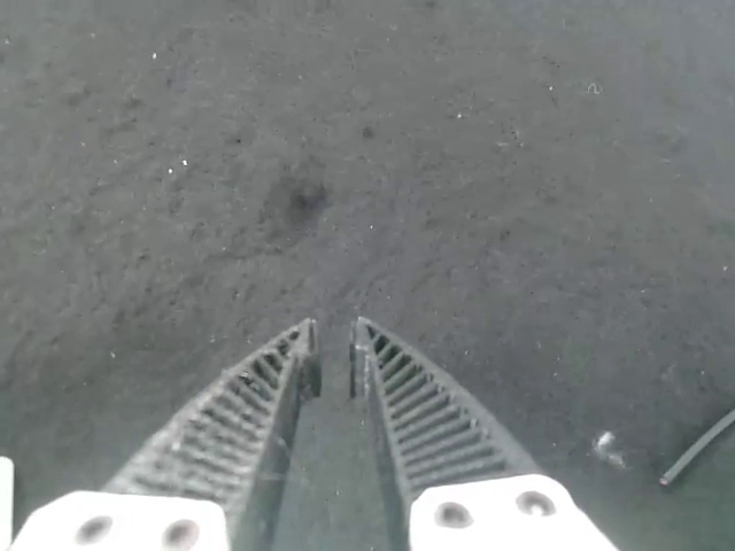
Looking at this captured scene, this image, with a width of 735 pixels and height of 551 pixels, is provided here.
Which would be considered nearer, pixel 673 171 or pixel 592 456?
pixel 592 456

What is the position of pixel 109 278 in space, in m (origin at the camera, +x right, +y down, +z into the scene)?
(-0.096, 0.004, 0.200)

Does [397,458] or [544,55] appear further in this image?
[544,55]

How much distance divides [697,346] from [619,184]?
0.070 meters

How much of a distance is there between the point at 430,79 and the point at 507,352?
0.129 meters

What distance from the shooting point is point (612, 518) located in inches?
6.58

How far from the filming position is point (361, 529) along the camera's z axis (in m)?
0.166

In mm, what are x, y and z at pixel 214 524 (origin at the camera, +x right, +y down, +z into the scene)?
(-20, 35, 72)

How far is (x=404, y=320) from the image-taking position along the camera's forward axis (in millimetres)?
193

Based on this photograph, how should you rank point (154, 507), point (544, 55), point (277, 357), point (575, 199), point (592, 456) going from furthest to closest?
point (544, 55)
point (575, 199)
point (592, 456)
point (277, 357)
point (154, 507)

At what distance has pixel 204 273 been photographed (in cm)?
20.1

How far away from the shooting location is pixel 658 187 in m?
0.217

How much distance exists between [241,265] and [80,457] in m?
0.084

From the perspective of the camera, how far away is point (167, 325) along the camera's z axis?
0.192 metres

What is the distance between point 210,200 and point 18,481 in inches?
4.66

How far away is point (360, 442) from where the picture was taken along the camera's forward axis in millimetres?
176

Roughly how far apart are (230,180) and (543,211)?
0.424 feet

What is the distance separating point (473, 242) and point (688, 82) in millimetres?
134

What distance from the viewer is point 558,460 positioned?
174mm

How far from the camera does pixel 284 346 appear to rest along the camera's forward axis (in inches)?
4.67

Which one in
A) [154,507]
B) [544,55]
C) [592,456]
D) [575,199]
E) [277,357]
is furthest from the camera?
[544,55]

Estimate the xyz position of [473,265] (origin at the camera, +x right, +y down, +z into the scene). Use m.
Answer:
(0.044, -0.001, 0.202)

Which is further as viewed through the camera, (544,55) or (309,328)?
(544,55)
